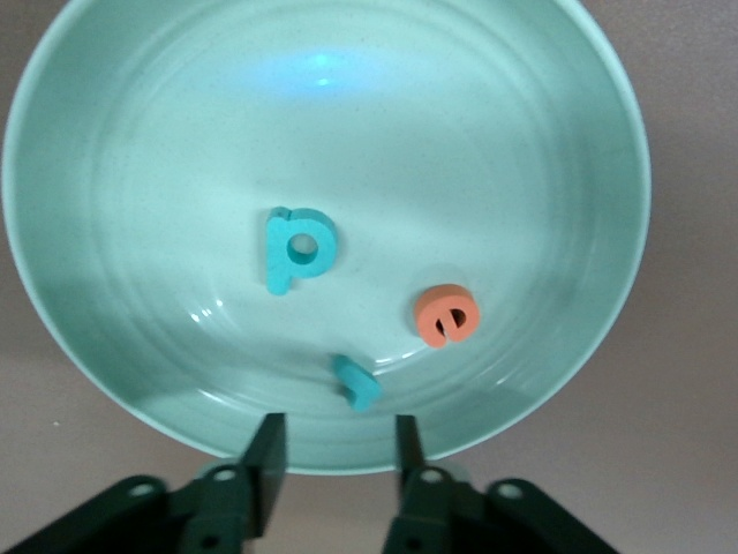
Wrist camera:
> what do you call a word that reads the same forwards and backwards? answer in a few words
a palindrome
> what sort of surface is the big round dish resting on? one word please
tabletop
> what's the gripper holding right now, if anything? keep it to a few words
nothing
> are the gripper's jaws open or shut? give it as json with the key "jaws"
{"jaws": "open"}
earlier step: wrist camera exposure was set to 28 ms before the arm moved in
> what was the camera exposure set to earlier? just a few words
28 ms
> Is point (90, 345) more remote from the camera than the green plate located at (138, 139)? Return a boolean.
true
